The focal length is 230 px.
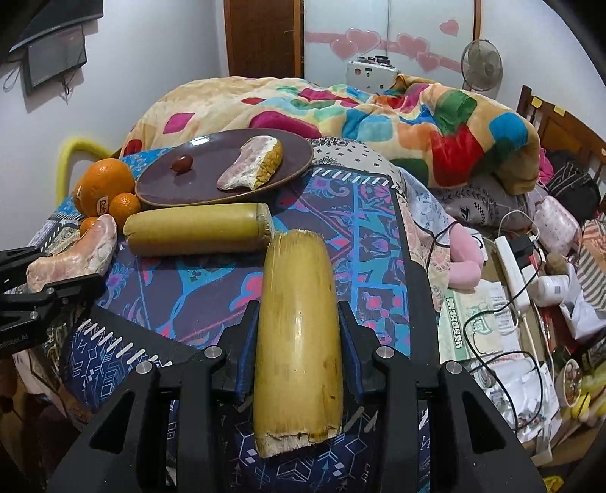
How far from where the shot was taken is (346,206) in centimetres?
19.1

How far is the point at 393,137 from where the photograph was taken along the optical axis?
1.429 feet

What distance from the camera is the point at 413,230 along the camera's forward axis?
17.7 cm

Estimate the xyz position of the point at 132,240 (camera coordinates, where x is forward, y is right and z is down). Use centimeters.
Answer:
(13.3, -11.3, -0.8)

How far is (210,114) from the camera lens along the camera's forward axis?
1.667 ft

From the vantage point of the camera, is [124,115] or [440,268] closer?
[440,268]

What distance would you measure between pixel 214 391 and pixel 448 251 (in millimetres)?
420

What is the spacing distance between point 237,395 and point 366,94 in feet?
3.646

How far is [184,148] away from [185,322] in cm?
24.6

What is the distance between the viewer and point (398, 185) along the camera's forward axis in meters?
0.225

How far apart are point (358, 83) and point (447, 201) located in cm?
133.5

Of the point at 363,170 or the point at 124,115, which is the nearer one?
the point at 363,170

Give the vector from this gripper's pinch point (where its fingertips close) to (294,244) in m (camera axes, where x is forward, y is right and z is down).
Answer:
(0.000, -0.002, -0.040)

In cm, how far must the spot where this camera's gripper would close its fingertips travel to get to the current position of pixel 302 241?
4.3

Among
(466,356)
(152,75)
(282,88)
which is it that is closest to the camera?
(466,356)

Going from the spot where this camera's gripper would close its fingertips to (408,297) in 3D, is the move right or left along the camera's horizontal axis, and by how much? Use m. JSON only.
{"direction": "right", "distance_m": 0.068}

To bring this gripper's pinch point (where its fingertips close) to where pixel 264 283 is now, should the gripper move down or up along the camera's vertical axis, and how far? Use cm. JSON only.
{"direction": "up", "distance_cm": 2.0}

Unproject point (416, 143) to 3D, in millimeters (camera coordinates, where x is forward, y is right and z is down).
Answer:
(420, 260, -233)

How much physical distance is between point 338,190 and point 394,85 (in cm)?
106.1

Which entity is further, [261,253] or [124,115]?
[124,115]

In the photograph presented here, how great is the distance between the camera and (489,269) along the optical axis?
378mm

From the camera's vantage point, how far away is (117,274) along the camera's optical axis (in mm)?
143

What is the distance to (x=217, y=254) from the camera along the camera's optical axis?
0.157m

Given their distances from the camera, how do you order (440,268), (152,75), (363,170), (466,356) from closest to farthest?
1. (363,170)
2. (466,356)
3. (440,268)
4. (152,75)

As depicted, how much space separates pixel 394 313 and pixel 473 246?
0.368 meters

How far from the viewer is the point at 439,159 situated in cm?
40.8

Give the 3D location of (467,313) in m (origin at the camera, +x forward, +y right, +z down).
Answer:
(0.299, 0.281, 0.101)
